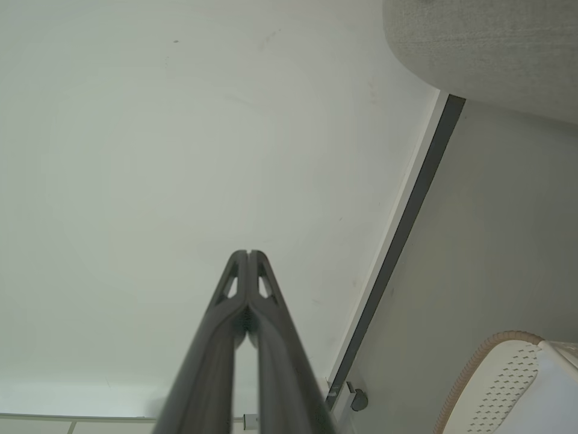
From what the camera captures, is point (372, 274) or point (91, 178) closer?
point (91, 178)

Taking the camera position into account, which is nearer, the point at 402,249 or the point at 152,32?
the point at 152,32

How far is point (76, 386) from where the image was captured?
86.0cm

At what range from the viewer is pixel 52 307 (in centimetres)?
70.3

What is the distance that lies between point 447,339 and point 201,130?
67.8 cm

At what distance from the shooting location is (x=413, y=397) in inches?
28.52

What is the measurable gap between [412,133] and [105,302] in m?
0.869

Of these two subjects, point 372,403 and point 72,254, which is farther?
point 372,403

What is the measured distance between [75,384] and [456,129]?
4.314 feet

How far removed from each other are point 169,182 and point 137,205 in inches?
3.71

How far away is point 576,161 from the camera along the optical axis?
457mm

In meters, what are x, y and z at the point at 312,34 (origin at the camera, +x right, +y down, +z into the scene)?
(0.040, -0.325, 0.554)

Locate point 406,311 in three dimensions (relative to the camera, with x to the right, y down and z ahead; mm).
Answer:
(303, 248, 788)

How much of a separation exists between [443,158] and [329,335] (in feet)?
1.970

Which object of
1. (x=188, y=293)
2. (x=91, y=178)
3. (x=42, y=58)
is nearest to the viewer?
(x=42, y=58)

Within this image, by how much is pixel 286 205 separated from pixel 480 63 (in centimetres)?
48.6

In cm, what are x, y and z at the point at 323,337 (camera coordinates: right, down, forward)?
(10.9, 38.9, 94.5)

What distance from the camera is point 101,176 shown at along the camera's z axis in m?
0.587

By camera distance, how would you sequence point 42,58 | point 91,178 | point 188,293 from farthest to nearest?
point 188,293, point 91,178, point 42,58

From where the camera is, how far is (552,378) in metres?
0.402

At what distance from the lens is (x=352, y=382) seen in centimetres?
100.5

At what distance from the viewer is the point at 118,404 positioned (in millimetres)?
939

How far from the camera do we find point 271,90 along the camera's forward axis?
0.583 meters
